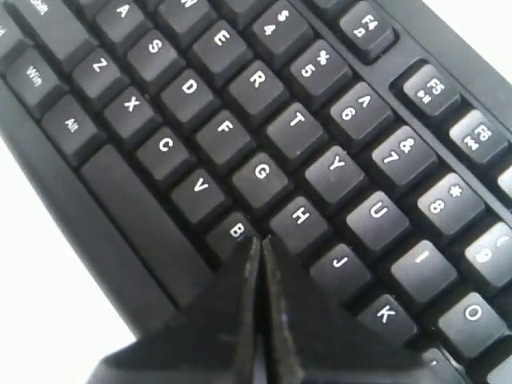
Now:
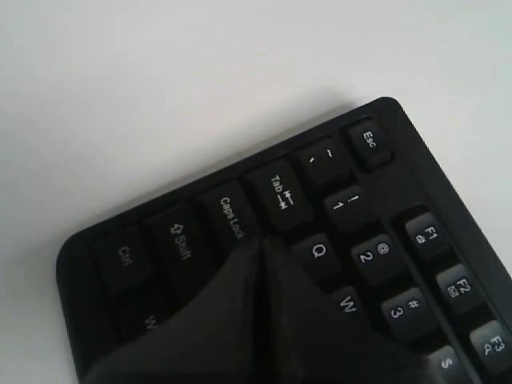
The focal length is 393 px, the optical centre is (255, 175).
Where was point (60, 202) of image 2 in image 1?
out of view
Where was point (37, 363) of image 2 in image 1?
out of view
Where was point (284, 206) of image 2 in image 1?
out of view
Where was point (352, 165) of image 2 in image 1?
out of view
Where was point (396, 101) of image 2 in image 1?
out of view
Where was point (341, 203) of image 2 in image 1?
out of view
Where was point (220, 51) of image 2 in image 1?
out of view
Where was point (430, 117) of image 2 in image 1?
out of view
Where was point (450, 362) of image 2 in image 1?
[286, 13]
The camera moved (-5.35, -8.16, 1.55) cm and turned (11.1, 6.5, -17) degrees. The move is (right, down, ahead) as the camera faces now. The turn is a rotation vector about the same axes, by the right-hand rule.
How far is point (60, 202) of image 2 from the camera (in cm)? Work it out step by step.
In image 1: out of view, so can't triangulate
Estimated depth ≈ 15.7 cm
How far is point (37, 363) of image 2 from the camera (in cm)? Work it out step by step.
In image 1: out of view, so can't triangulate
Estimated depth ≈ 13.9 cm
